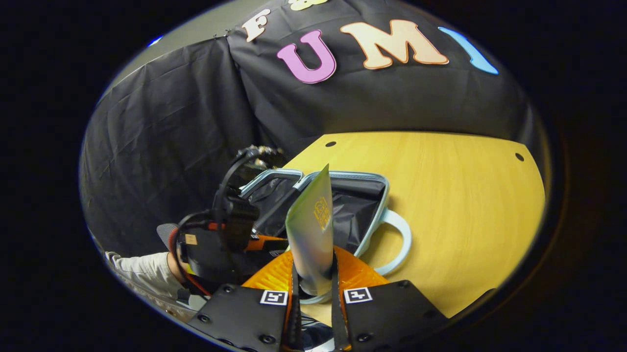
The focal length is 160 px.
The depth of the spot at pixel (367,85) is 519 mm.
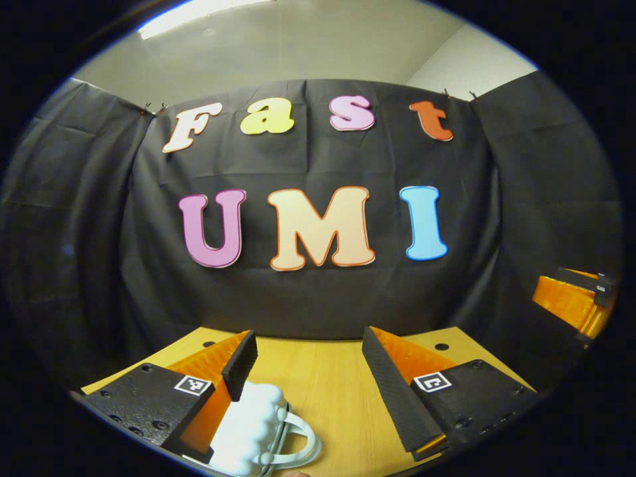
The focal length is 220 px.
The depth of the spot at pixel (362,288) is 678 mm.
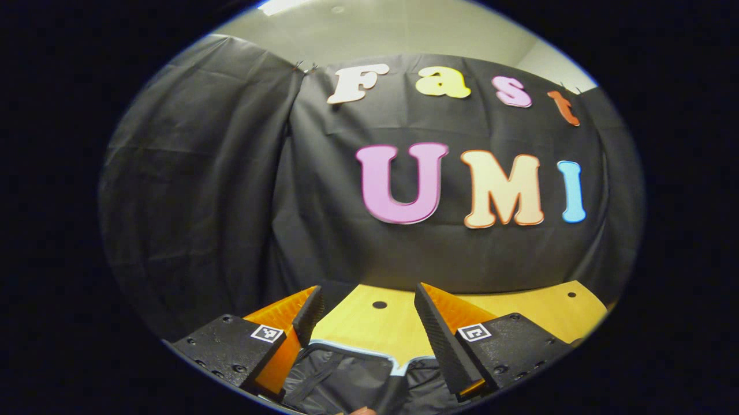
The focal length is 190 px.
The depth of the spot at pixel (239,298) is 516 mm.
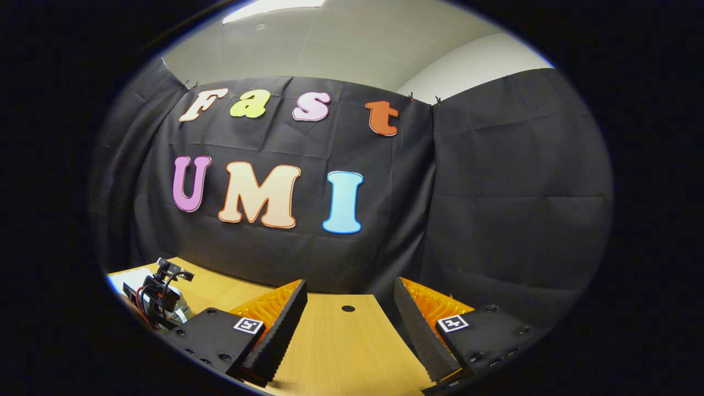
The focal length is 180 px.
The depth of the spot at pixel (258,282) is 672 mm.
